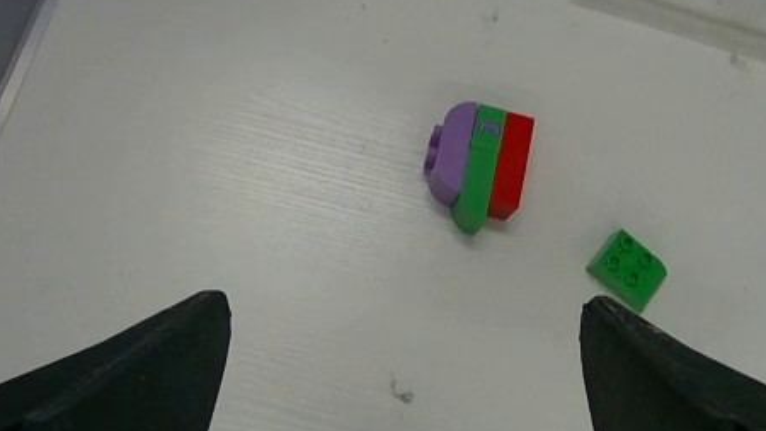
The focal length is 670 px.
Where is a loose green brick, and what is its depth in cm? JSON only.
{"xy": [628, 263], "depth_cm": 43.1}
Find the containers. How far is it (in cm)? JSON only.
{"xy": [736, 2], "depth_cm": 47.2}
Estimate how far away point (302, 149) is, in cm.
43.7
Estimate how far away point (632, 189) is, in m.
0.465
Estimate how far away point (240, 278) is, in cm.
41.2
